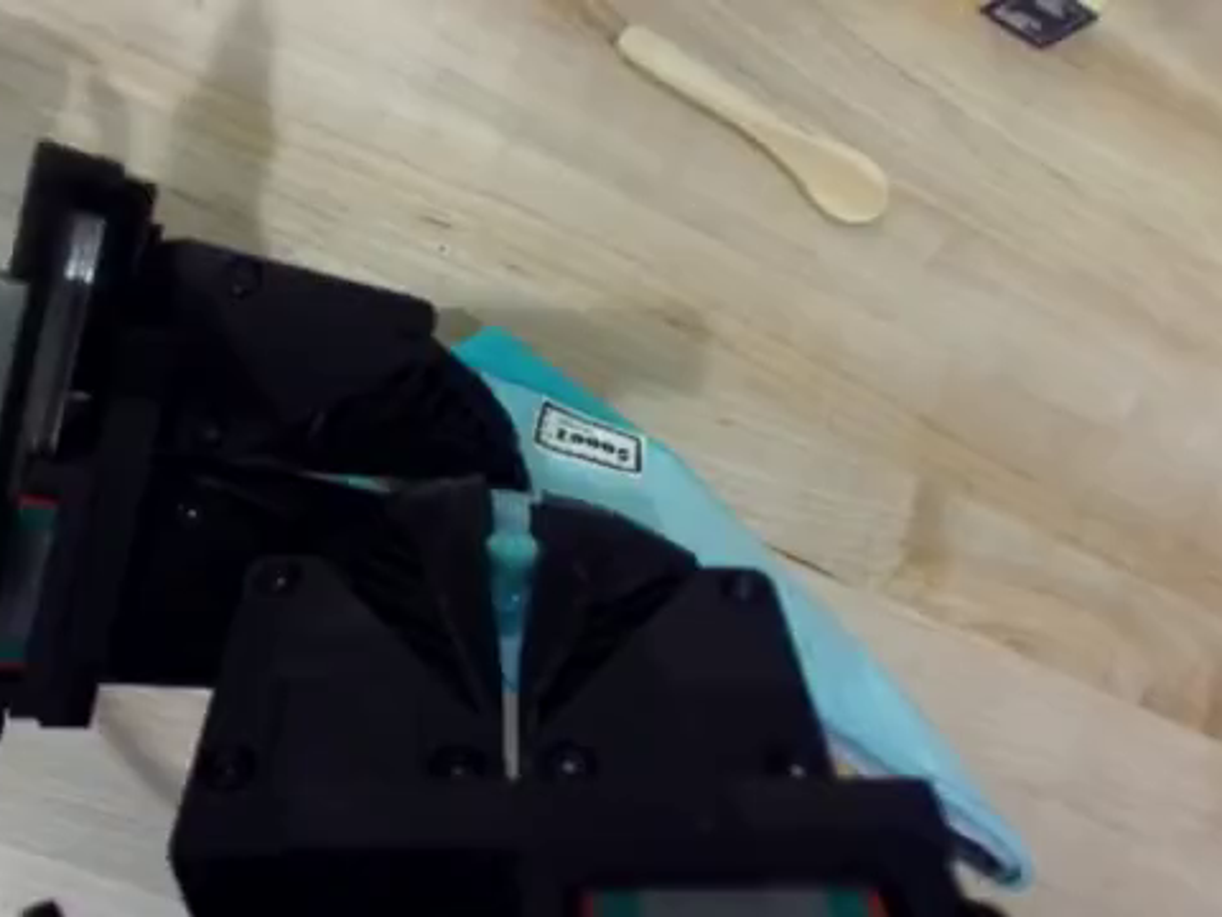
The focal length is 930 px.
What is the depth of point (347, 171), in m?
0.305
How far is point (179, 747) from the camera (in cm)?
30.0
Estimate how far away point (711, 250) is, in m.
0.326
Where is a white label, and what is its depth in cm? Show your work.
Position in the image: (579, 436)
Endpoints: (538, 421), (643, 461)
Size in the image = √((643 − 538)² + (461 − 421)²) = 112 px
Physical size ≈ 2.9 cm
Depth = focal length × physical size / size in the image = 930 × 2.9 / 112 = 24.1 cm
